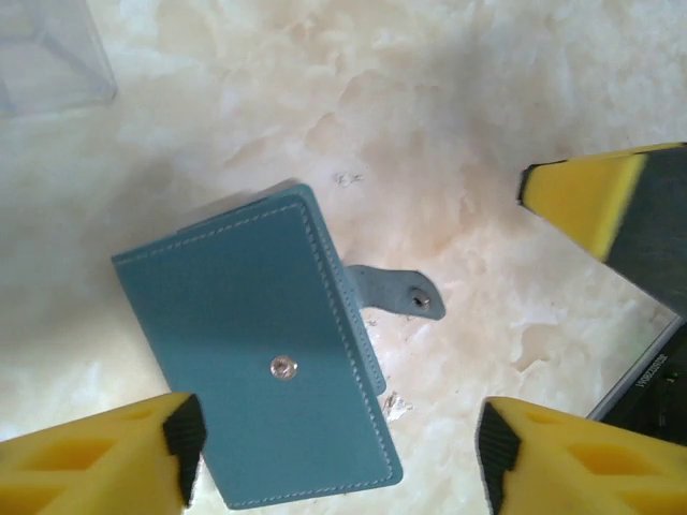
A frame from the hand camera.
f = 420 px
distance from camera to pixel column 615, row 123, in meters? Answer: 0.309
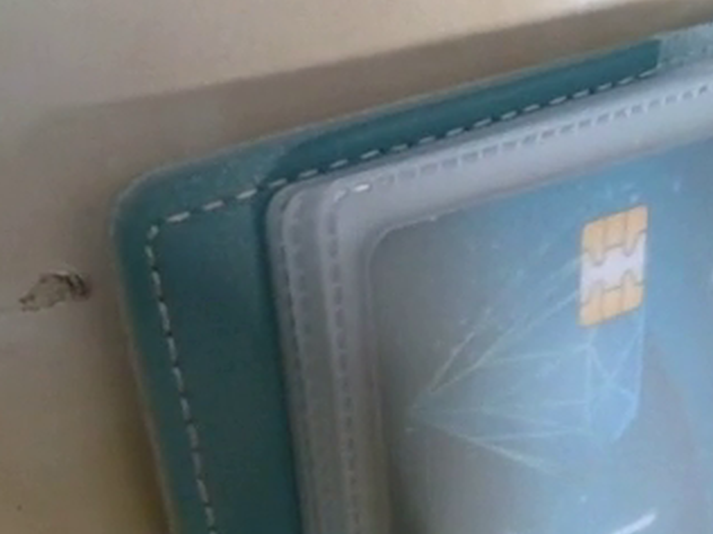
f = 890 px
distance from camera to pixel column 219, row 246, in meters? Answer: 0.074
